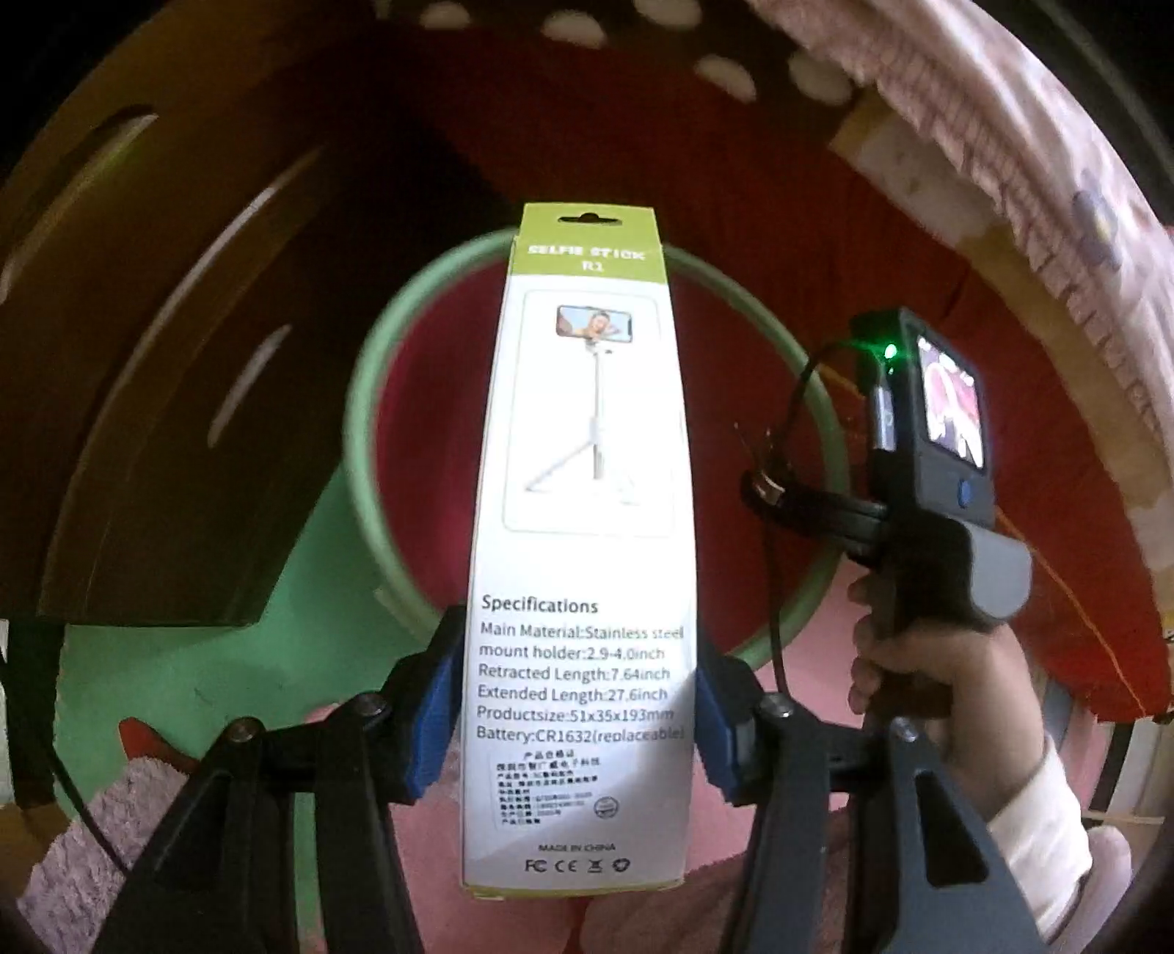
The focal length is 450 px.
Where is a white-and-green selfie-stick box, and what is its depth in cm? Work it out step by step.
Position in the image: (584, 514)
Edges: (472, 546), (694, 554)
Apparent size = √((694 − 472)² + (554 − 546)²) = 222 px
Actual size ≈ 5.3 cm
Depth = focal length × actual size ÷ apparent size = 450 × 5.3 ÷ 222 = 10.7 cm
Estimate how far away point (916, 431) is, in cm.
18.9
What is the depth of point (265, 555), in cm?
34.7
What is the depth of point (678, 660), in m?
0.10
